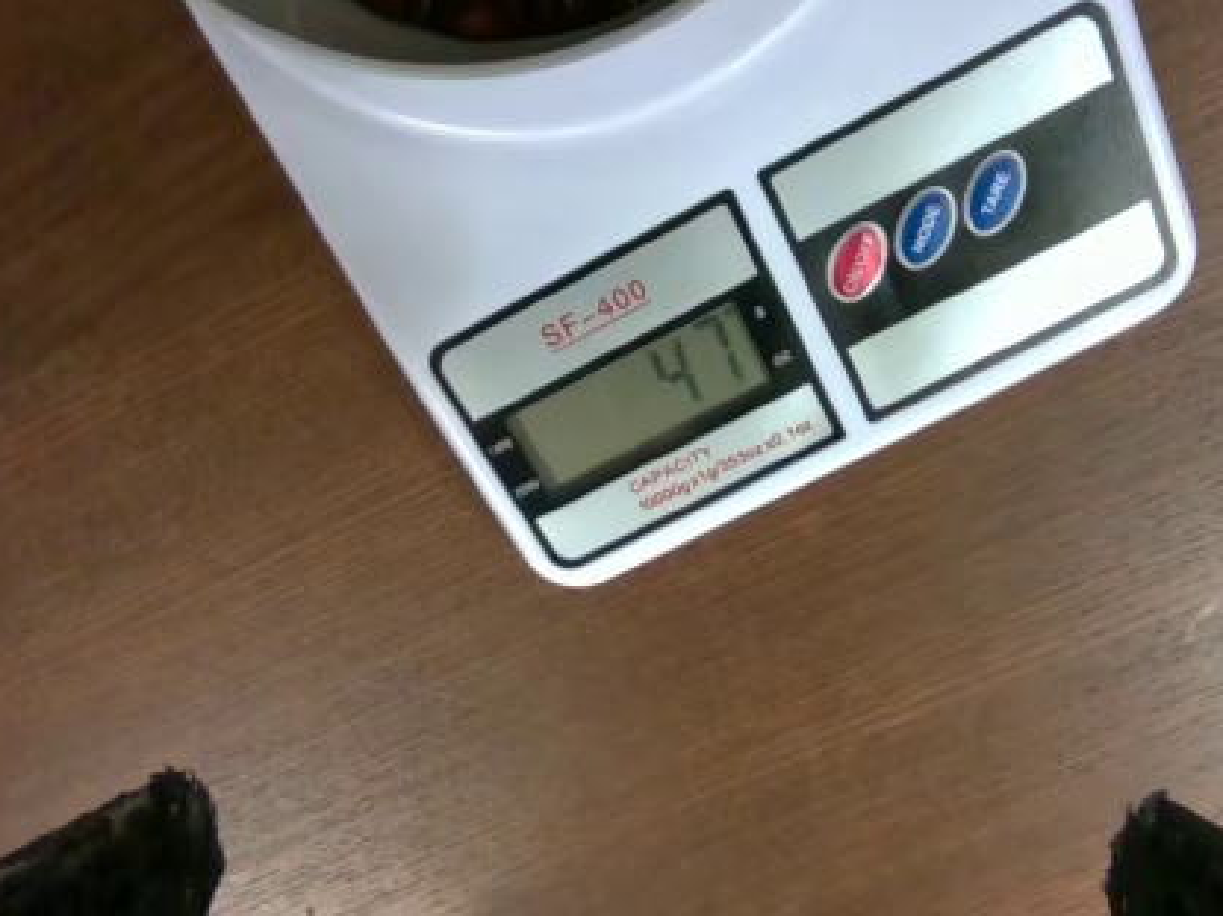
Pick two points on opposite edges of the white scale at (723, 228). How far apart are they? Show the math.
True size ≈ 16.6 cm
Opposite edges: (352, 279), (1186, 279)
Size in the image = 1186 − 352 = 834 px
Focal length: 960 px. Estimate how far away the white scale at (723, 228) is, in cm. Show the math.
Depth = focal length × true size ÷ size in the image = 960 × 16.6 ÷ 834 = 19.1 cm
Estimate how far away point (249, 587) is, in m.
0.229
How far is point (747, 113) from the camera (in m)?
0.176
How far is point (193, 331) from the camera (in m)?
0.212
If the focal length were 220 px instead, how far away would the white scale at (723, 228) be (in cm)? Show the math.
Depth = focal length × true size ÷ size in the image = 220 × 16.6 ÷ 834 = 4.4 cm
